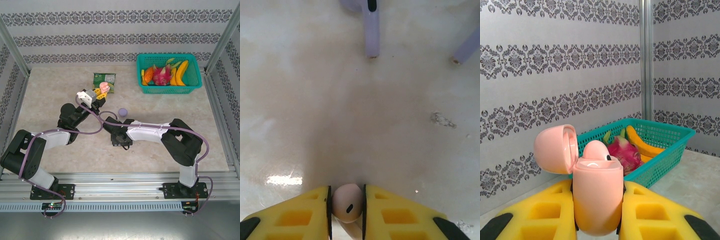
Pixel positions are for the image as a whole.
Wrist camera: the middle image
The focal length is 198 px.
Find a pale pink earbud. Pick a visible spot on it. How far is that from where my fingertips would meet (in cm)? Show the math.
Where the fingertips would meet: at (347, 196), depth ≈ 9.3 cm
Pale pink earbud: at (347, 204), depth ≈ 8.7 cm
Ahead = object depth − fingertip depth = 8.7 − 9.3 = -0.6 cm
Right of the fingertips ≈ 0.0 cm
Down from the fingertips ≈ 0.1 cm
Distance = √(ahead² + right² + down²) = √((-0.6)² + 0.0² + 0.1²) = 0.6 cm
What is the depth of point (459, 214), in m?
0.09
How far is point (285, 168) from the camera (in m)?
0.09
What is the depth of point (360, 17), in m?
0.08
